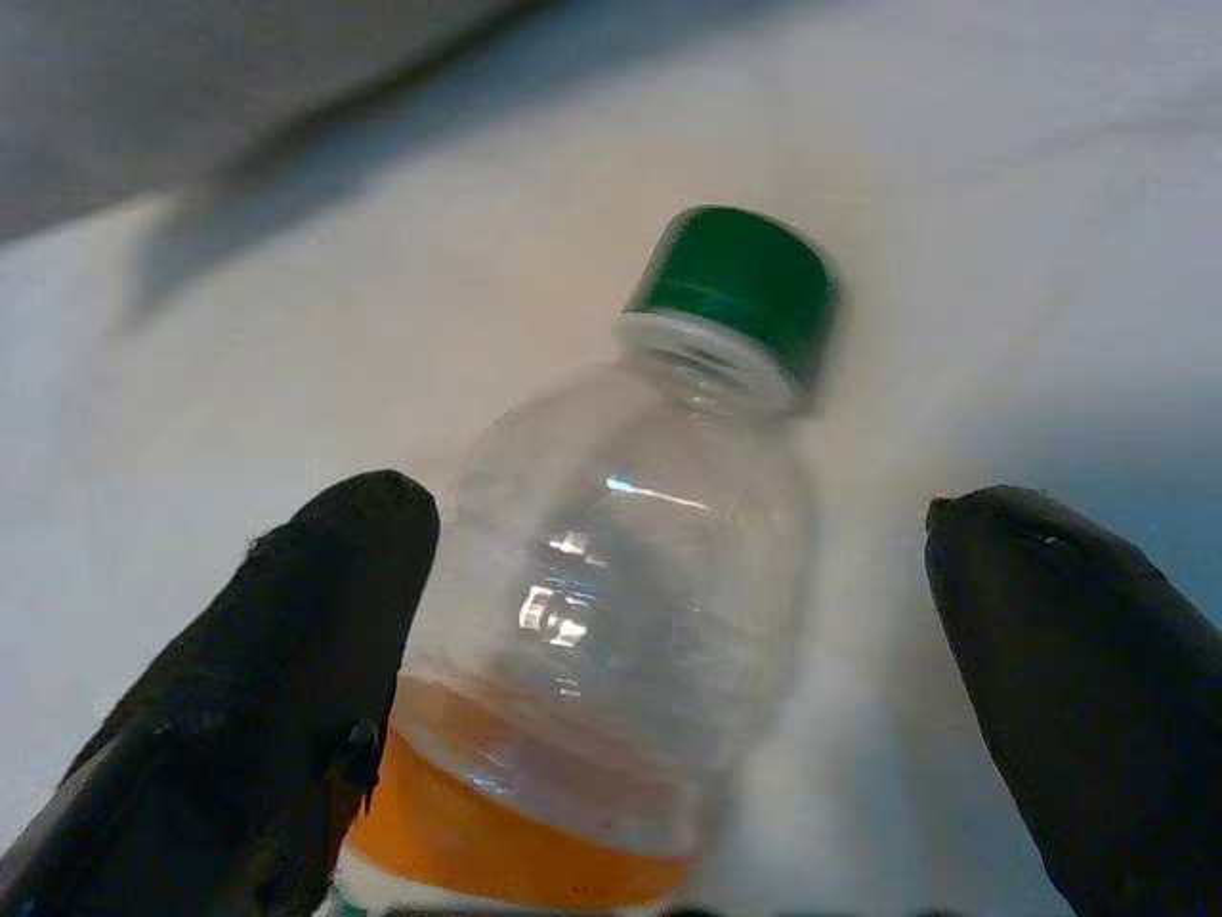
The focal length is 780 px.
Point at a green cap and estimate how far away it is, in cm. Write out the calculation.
Location: (728, 266)
Endpoints: (657, 247), (831, 322)
Size in the image = sqrt((831 - 657)^2 + (322 - 247)^2) = 189 px
True size: about 3.2 cm
Distance = focal length * true size / size in the image = 780 * 3.2 / 189 = 13.2 cm
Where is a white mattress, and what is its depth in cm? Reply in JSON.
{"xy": [1003, 167], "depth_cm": 12.3}
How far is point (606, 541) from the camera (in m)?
0.131
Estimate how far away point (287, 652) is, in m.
0.066
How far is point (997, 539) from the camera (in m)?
0.086
